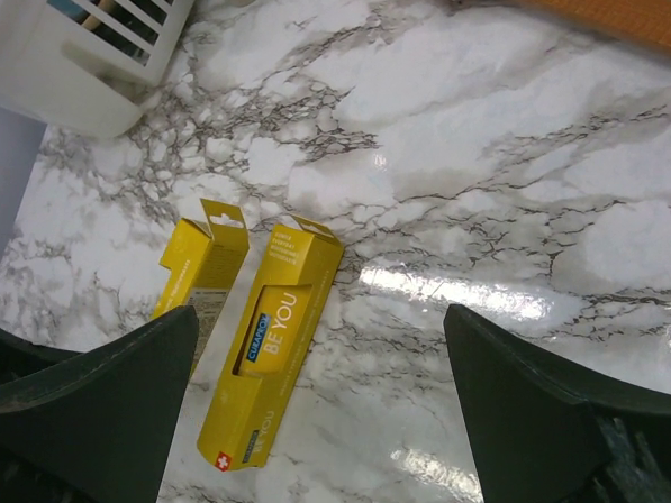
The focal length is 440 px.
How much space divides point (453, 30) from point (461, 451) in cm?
26.3

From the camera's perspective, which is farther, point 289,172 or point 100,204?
point 100,204

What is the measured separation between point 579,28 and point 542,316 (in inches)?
6.52

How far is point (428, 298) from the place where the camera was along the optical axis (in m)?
0.261

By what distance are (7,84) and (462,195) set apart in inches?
15.25

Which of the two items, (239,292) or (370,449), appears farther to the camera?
(239,292)

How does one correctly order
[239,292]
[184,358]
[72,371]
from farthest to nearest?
[239,292] → [184,358] → [72,371]

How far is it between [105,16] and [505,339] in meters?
0.452

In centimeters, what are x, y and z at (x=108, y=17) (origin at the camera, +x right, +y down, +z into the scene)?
(-20.8, -21.5, 40.3)

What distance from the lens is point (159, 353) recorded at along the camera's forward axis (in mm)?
118

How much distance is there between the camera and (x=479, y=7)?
0.289m

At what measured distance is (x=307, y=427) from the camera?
285mm

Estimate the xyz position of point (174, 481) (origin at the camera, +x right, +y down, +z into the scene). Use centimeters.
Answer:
(-12.5, 17.9, 33.7)

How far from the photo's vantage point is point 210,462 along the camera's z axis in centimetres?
27.4

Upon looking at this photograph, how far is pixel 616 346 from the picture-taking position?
206 millimetres

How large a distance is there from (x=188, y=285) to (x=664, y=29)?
10.79 inches

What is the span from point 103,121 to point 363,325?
35.9 centimetres

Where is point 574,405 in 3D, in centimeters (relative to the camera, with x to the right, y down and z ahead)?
(3.8, 2.4, 6.8)

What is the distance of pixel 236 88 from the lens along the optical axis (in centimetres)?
40.7

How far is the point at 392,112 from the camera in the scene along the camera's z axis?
307mm

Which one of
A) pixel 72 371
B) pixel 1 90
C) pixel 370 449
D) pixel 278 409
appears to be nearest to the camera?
pixel 72 371

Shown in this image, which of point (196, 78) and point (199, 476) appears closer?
point (199, 476)

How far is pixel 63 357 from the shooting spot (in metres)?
0.264
